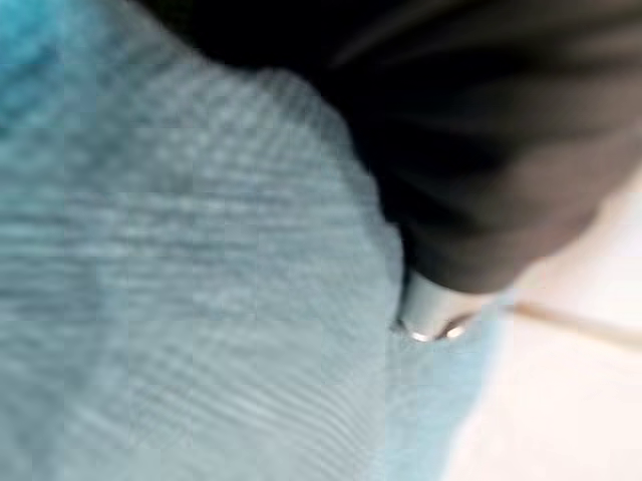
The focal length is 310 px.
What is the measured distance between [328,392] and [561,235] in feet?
0.210

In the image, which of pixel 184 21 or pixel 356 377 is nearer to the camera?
pixel 184 21

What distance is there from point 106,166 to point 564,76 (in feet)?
0.217

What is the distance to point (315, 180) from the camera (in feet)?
0.212

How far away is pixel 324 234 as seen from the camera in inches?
2.71

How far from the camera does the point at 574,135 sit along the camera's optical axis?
0.049 metres

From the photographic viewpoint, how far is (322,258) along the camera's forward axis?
0.229 ft

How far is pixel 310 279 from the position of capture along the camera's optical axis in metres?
0.069

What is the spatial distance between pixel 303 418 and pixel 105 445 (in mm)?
37

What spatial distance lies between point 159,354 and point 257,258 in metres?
0.023

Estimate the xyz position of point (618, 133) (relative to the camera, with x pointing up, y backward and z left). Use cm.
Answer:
(2.0, -4.9, -4.7)

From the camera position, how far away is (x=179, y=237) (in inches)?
2.02

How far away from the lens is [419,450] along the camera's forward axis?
0.120 m

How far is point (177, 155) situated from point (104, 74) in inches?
0.51

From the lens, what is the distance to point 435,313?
85 millimetres

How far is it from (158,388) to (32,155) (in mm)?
38

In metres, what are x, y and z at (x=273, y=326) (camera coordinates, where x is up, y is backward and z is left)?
(-0.014, -0.064, 0.011)

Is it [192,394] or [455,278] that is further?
[455,278]

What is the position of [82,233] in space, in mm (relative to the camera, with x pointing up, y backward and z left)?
(4, -44, 34)

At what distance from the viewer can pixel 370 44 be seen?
0.051 m

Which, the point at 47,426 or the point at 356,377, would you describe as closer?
the point at 47,426
